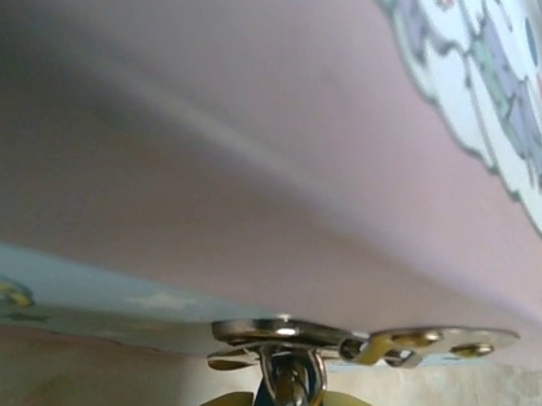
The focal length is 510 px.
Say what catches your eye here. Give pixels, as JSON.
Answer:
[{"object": "metal hasp", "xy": [392, 343]}]

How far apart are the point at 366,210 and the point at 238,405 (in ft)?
0.177

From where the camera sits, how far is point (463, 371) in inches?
8.93

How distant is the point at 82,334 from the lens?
3.15 inches

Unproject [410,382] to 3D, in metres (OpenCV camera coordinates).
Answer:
(0.052, 0.066, 0.183)

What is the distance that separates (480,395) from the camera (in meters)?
0.237

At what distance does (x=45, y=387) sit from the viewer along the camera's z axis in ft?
0.268

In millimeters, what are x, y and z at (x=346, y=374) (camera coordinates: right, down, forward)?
(23, 52, 151)

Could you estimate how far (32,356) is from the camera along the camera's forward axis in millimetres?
81

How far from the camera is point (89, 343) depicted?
8.6cm

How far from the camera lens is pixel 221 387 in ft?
0.363

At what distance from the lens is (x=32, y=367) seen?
0.081 metres
